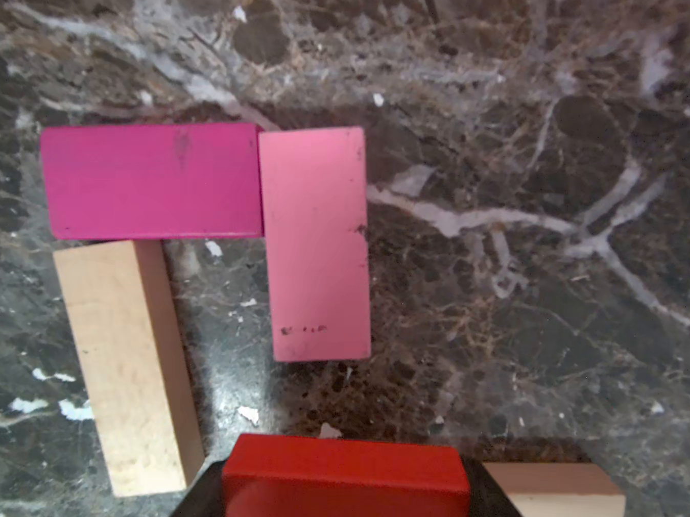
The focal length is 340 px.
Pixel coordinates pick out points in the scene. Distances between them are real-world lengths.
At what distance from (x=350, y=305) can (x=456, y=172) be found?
51 mm

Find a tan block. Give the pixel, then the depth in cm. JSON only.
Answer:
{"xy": [128, 364], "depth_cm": 10.0}

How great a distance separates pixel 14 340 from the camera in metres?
0.12

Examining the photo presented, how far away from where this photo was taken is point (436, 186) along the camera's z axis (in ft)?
0.36

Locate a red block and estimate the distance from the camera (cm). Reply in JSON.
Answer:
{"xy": [343, 502], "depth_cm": 7.7}

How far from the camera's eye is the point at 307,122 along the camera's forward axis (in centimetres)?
10.7

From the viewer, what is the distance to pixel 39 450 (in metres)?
0.12

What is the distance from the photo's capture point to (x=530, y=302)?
11.2 centimetres

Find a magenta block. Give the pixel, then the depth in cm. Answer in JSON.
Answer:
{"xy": [150, 181], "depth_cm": 9.5}

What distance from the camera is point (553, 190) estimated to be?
0.11 metres

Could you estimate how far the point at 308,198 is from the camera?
3.73 inches

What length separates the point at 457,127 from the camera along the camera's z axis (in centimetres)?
10.7

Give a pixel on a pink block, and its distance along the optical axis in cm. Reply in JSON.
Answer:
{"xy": [314, 242], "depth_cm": 9.6}

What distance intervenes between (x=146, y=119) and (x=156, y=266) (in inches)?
1.66

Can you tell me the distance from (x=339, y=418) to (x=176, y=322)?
0.06 m

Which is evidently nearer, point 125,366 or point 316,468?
point 316,468

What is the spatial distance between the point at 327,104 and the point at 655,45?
0.314 feet

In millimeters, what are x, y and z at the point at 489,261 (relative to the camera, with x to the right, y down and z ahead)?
(46, 1, 111)

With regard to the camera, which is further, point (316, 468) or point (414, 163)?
point (414, 163)

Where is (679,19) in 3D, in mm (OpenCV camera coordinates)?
(95, -63, 103)
